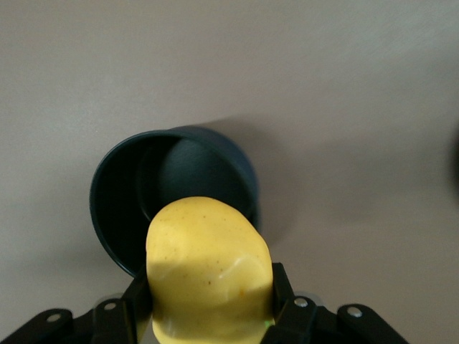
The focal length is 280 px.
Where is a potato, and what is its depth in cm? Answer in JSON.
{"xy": [207, 269], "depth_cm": 13.0}
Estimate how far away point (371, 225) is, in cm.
32.4
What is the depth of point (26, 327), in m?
0.099
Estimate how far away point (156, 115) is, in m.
0.331
